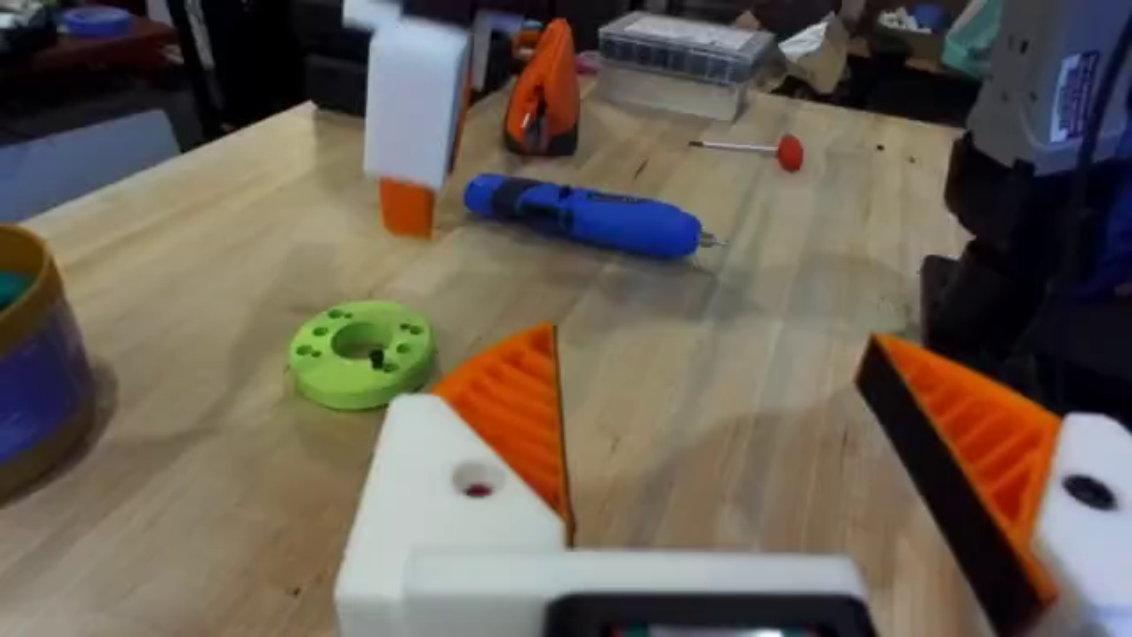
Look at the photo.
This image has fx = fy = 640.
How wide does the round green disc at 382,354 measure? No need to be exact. roughly 3 inches
